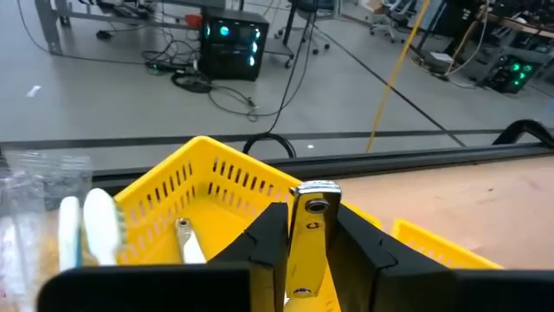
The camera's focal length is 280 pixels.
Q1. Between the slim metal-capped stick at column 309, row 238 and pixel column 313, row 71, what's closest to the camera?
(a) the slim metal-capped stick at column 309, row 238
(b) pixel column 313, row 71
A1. (a) the slim metal-capped stick at column 309, row 238

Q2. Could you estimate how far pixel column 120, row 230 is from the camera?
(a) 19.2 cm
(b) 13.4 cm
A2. (b) 13.4 cm

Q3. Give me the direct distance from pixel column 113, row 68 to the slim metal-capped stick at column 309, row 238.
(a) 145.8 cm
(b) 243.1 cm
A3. (b) 243.1 cm

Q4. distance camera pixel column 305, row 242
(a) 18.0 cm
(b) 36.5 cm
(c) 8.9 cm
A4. (c) 8.9 cm

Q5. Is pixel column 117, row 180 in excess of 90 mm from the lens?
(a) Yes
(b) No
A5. (a) Yes

